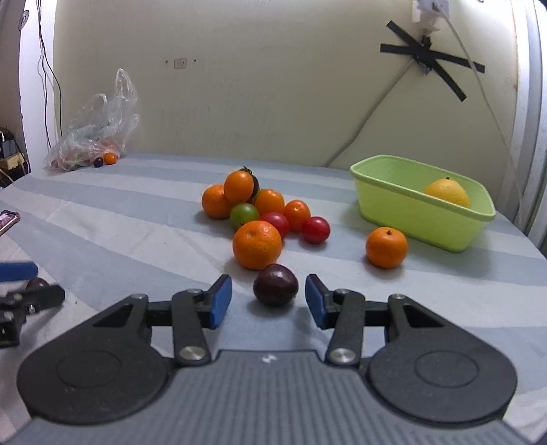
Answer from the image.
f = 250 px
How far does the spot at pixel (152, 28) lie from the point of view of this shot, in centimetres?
44 centimetres
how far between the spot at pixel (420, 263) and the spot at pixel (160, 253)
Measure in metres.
0.24 metres
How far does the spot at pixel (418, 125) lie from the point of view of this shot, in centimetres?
41 centimetres
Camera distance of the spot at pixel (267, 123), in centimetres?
49 centimetres
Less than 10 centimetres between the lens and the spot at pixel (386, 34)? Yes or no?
no
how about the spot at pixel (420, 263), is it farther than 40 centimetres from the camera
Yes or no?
no
